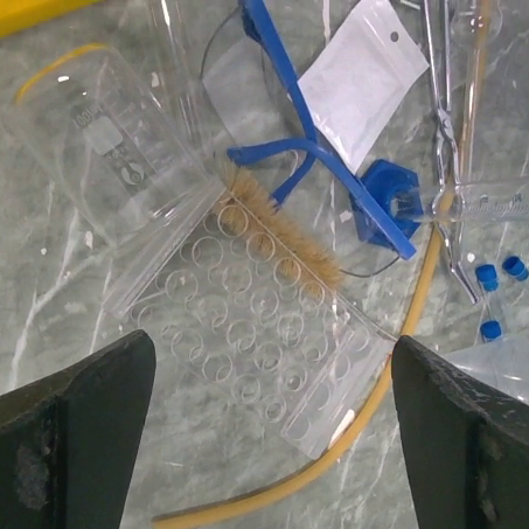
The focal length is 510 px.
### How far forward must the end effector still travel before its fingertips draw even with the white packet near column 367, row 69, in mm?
About 203 millimetres.

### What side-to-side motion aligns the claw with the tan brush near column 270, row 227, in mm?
Left by 6 millimetres.

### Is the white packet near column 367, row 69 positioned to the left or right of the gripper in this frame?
Right.

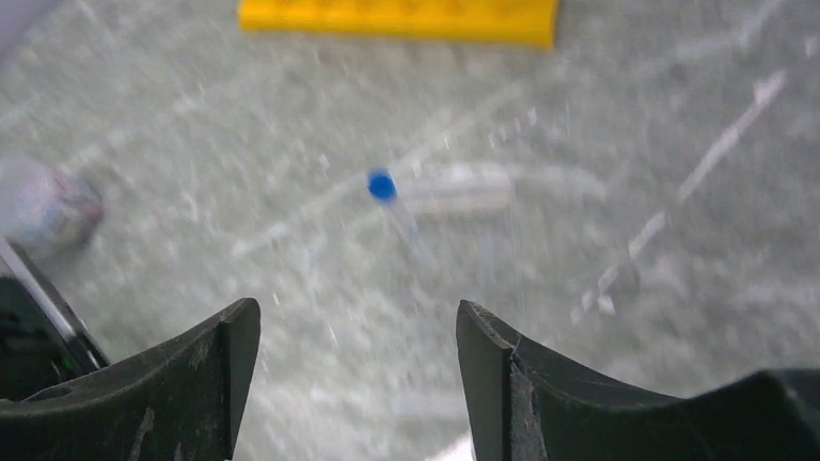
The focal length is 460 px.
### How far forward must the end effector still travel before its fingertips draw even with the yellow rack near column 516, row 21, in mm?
About 232 millimetres.

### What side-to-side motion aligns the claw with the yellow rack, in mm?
Right by 98 millimetres.

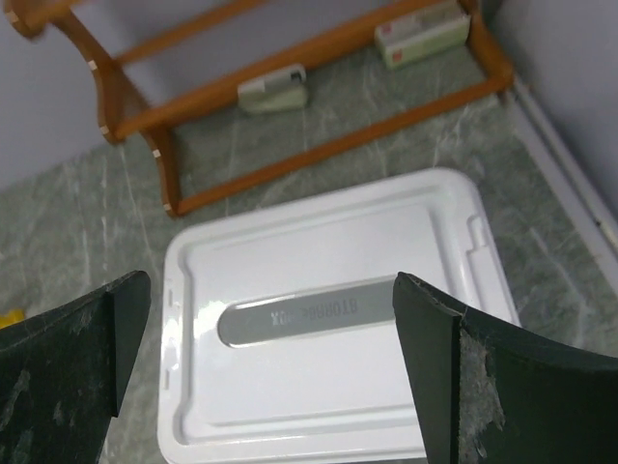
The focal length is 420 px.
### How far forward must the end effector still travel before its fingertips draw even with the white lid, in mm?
About 26 millimetres.

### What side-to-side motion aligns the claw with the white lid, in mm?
Right by 10 millimetres.

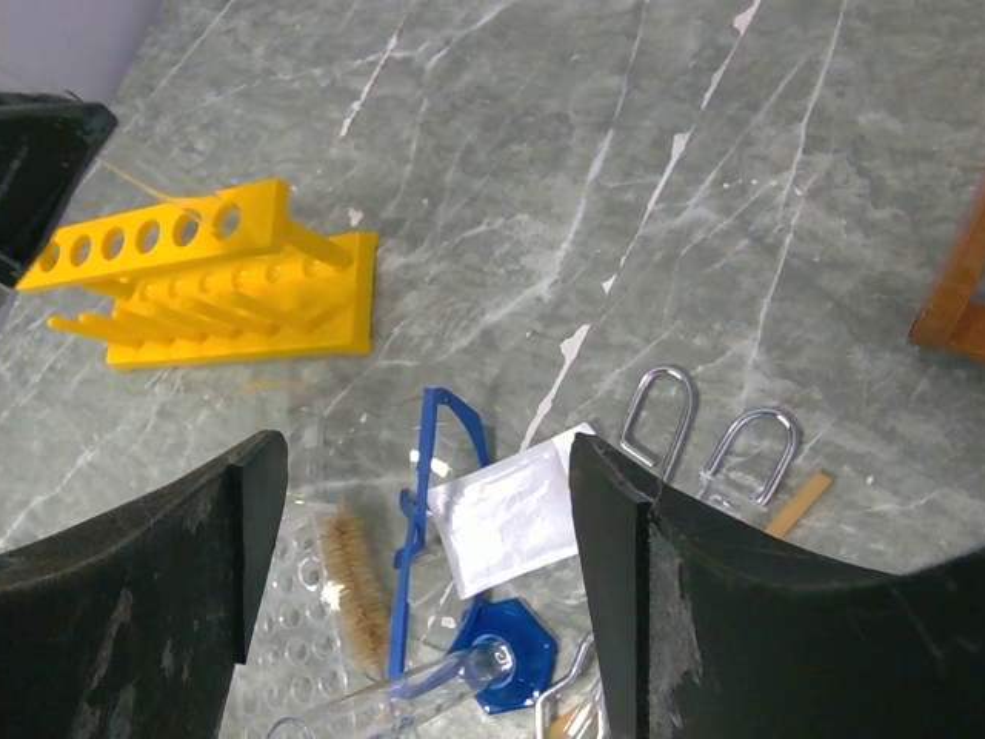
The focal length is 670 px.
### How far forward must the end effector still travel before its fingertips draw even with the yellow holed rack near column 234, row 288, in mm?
About 225 millimetres.

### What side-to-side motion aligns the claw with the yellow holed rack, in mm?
Left by 132 millimetres.

